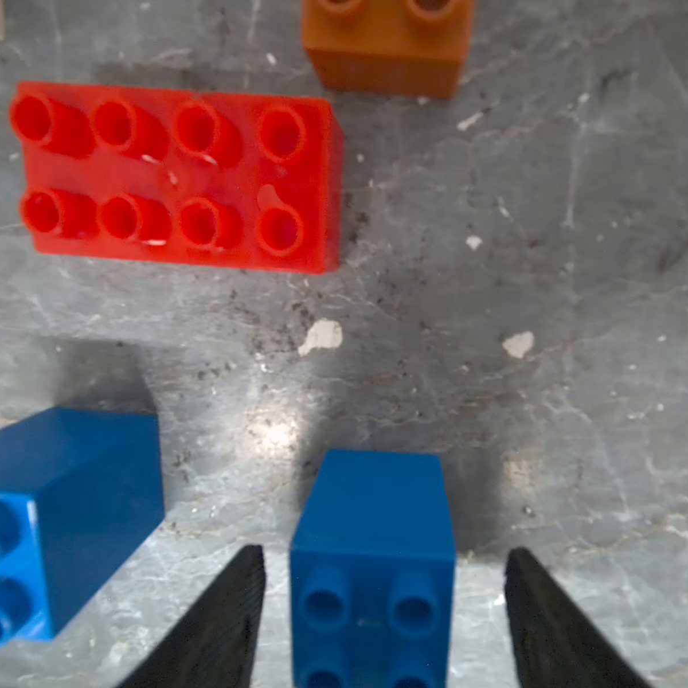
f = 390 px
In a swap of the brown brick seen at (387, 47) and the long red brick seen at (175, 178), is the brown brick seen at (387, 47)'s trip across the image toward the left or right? Left
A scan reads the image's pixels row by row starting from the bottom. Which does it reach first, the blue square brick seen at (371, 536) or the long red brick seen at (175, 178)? The blue square brick
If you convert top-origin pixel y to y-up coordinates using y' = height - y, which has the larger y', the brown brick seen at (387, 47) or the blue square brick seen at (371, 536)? The brown brick
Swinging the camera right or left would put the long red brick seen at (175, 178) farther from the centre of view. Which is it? Right
